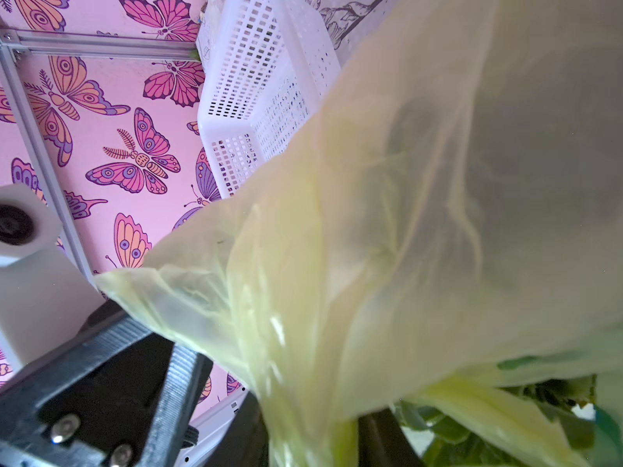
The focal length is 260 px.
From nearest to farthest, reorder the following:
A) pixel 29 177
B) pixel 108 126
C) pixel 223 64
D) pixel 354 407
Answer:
1. pixel 354 407
2. pixel 223 64
3. pixel 29 177
4. pixel 108 126

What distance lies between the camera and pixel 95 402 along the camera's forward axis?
10.1 cm

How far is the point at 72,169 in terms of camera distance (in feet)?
1.993

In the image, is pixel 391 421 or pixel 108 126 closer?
pixel 391 421

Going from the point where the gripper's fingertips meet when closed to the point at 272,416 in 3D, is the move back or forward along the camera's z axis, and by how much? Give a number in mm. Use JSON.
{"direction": "back", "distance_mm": 28}

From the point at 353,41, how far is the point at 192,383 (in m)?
0.358

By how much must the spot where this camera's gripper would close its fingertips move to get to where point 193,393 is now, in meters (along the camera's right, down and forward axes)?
(-0.044, 0.006, 0.002)

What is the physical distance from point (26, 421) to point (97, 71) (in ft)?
2.691

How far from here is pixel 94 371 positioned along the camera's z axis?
0.107 meters

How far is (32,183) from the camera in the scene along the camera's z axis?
568 millimetres

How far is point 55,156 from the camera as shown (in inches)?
23.29

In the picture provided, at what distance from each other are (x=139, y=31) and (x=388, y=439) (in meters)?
0.895

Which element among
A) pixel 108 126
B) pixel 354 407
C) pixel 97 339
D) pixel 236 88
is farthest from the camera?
pixel 108 126

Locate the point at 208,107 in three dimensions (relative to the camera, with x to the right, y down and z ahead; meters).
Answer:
(-0.192, -0.220, 0.486)

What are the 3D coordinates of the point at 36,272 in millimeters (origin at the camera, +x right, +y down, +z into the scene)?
(-133, 17, 128)

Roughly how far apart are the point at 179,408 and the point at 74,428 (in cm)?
3.7

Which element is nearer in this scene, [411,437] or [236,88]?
[411,437]

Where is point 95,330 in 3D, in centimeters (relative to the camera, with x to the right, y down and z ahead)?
(-7.3, 3.1, 8.9)

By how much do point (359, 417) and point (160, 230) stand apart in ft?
2.495

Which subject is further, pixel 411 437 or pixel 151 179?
pixel 151 179

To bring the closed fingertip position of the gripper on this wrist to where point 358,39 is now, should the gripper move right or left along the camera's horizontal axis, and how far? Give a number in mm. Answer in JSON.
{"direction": "right", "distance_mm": 55}

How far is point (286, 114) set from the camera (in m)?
0.459

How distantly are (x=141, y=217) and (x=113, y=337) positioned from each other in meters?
0.704

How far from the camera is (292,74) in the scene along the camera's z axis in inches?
16.50

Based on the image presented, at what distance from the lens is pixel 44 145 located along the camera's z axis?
1.886ft

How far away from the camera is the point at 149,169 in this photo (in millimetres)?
696

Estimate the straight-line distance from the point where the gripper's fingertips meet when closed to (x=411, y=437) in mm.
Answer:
53
